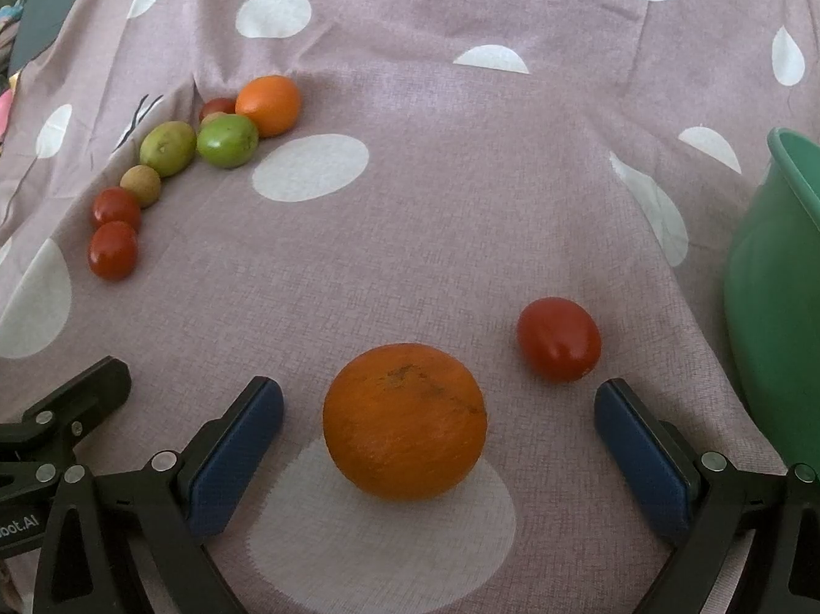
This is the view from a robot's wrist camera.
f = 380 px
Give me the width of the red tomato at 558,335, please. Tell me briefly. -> Around 24 millimetres across.
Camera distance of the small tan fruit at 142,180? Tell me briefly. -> The depth is 161 millimetres.
